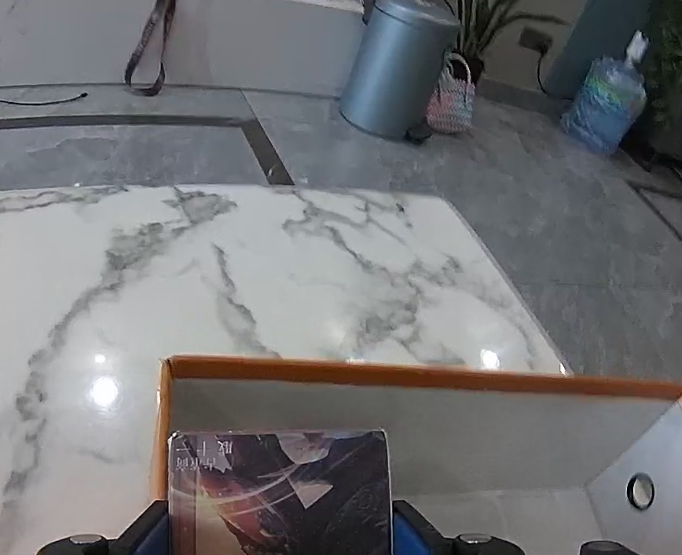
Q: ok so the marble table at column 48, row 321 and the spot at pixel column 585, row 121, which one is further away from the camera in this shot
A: The spot at pixel column 585, row 121.
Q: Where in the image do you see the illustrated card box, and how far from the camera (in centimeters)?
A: column 280, row 542, 13.0 centimeters
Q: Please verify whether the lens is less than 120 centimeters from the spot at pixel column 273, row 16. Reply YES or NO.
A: NO.
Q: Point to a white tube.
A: Not in view.
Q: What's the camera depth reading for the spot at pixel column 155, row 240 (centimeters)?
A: 43.3 centimeters.
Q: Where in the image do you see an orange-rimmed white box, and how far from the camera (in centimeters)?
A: column 425, row 374, 24.5 centimeters
